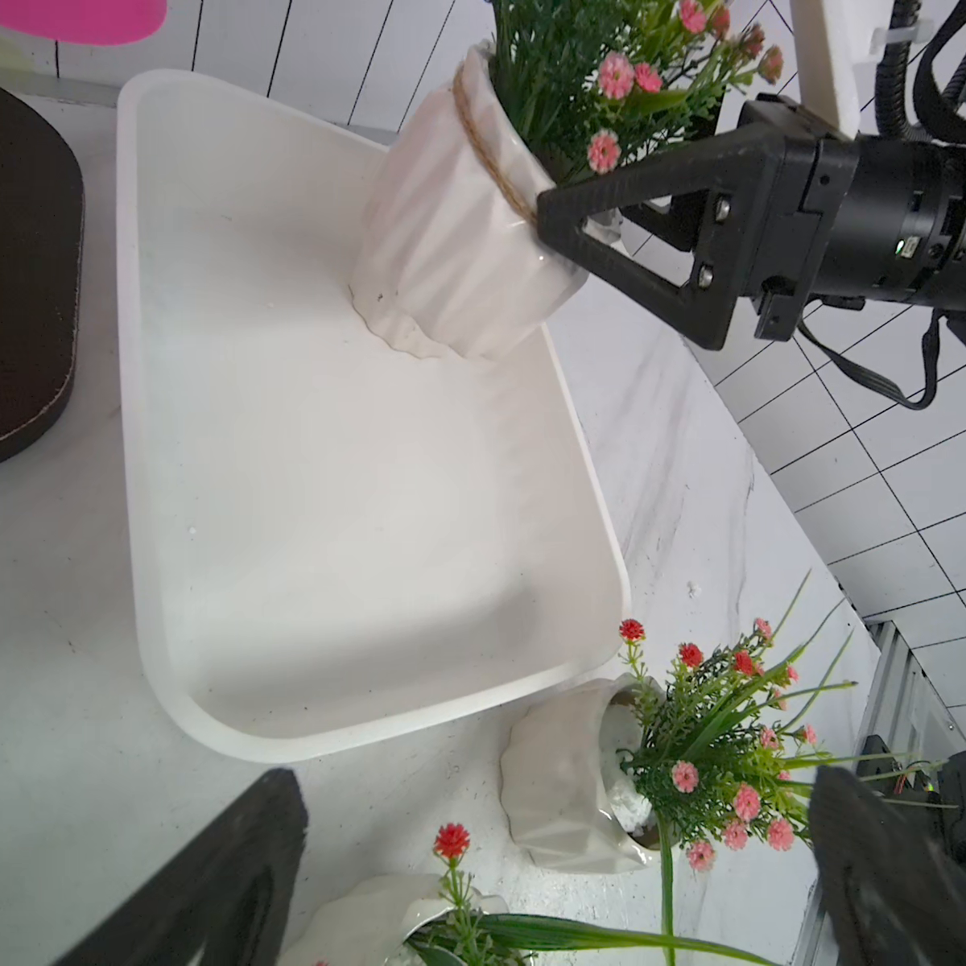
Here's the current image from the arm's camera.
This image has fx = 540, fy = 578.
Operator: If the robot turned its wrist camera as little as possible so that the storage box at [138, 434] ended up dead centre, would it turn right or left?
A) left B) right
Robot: A
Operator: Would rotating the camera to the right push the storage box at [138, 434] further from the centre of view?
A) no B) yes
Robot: B
